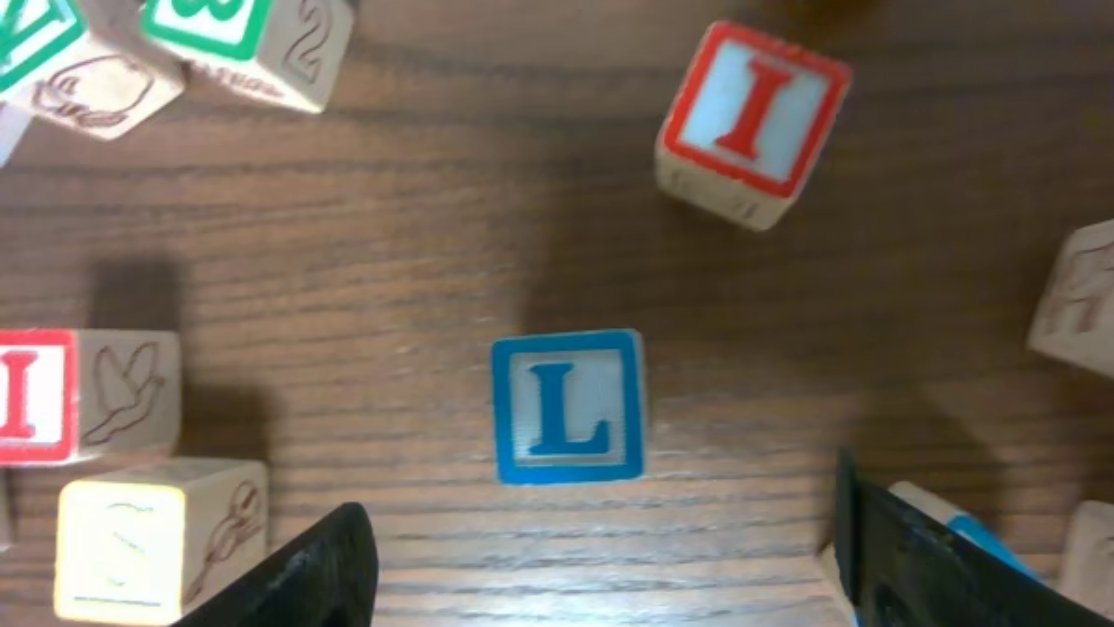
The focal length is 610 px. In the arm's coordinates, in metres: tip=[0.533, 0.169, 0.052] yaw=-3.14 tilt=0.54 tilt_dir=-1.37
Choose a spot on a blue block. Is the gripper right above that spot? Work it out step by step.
Blue block: at (570, 394)
Where the gripper would land: (617, 491)
Error right in the image ≈ -0.007 m
Error up in the image ≈ 0.024 m
Image right, in the arm's axes = (cos(yaw), sin(yaw)) = (cos(-3.14), sin(-3.14)) = (-1.000, -0.002)
Image up, in the arm's axes = (-sin(yaw), cos(yaw)) = (0.002, -1.000)
Move = error right × image right + error up × image up = -0.007 × (-1.000, -0.002) + 0.024 × (0.002, -1.000) = (0.007, -0.024) m
New position = tip + move = (0.533, 0.169) + (0.007, -0.024) = (0.540, 0.145) m
Distance to move = √(0.007² + (-0.024)²) = 0.025 m
Lined up (within 0.02 m)? 0.025 ≥ 0.02, so no
